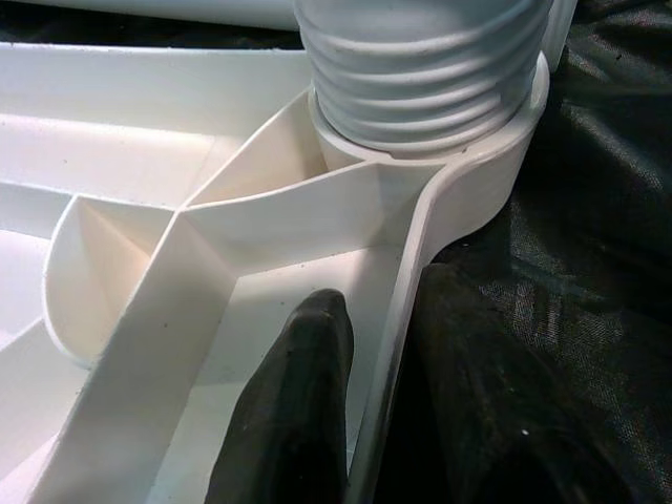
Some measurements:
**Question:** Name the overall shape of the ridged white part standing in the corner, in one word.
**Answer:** Cylinder

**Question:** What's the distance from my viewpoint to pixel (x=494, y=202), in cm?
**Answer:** about 10.2 centimetres

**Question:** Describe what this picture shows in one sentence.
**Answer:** Two dark gripper fingers straddle a thin wall of a white plastic piece with ribs and compartments, beside a ridged round post set in its corner, with dark fabric-like material alongside.

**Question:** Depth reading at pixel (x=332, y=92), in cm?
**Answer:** about 8.6 centimetres

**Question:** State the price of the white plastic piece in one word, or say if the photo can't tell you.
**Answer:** Unknown

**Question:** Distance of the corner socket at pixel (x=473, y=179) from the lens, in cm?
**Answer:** about 8.9 centimetres

